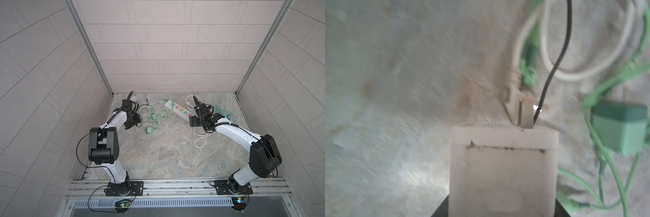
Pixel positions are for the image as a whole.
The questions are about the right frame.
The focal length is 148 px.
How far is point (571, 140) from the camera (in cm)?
17.5
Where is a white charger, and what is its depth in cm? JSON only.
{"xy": [503, 169], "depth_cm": 6.6}
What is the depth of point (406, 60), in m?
0.121
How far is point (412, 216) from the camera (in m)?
0.146
